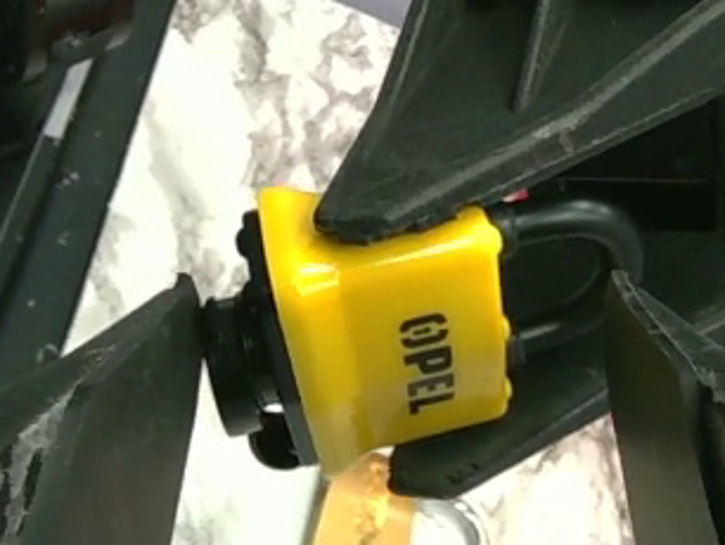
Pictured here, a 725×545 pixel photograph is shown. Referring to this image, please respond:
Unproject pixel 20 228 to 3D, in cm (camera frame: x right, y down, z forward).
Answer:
(-18.3, -2.5, 51.6)

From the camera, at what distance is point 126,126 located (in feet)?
1.92

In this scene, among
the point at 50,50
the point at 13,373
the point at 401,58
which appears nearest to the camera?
the point at 401,58

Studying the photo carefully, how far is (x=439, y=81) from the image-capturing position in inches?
6.19

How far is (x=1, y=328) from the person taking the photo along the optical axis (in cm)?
48.3

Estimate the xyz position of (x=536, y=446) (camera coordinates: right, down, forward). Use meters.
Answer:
(0.031, 0.030, 0.164)

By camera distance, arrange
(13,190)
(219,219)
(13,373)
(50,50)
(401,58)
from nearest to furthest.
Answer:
(401,58) → (50,50) → (13,373) → (13,190) → (219,219)

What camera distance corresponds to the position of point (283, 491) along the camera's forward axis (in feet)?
1.63

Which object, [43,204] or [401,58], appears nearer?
[401,58]

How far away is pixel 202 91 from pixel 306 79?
0.281 ft

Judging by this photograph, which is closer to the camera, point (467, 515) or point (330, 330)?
point (330, 330)

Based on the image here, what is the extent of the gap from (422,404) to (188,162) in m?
0.46

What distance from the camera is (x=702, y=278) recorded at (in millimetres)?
177

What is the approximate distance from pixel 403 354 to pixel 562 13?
0.07 meters

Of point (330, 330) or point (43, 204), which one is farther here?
point (43, 204)

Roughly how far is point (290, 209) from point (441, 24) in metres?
0.05

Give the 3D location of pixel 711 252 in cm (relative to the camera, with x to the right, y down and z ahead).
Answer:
(7.0, -0.4, 18.1)

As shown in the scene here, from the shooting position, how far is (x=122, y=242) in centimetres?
53.5

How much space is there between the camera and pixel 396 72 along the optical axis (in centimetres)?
15.6

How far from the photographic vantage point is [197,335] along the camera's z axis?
14.9 cm

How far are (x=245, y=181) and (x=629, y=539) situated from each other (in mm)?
327

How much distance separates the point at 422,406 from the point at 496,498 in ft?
1.37

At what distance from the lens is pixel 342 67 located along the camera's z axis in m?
0.70
